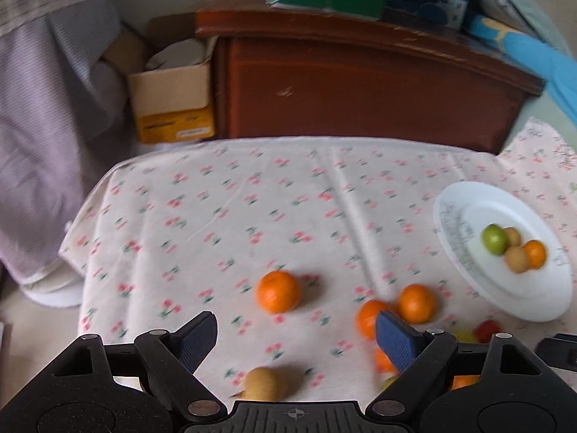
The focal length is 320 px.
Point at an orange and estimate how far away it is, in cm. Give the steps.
Location: (279, 290)
Edges: (255, 295), (301, 288)
Size in the image = √((301 - 255)² + (295 - 288)²) = 47 px
Actual size ≈ 3.3 cm
Distance from the camera = focal length × actual size / size in the image = 320 × 3.3 / 47 = 22.5 cm
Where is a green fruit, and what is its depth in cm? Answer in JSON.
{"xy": [494, 238], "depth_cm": 28.1}
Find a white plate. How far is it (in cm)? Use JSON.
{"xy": [534, 295], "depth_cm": 26.2}
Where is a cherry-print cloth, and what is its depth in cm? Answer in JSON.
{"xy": [178, 235], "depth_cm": 26.8}
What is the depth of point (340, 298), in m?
0.248
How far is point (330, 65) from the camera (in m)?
0.309
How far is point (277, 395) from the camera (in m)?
0.174
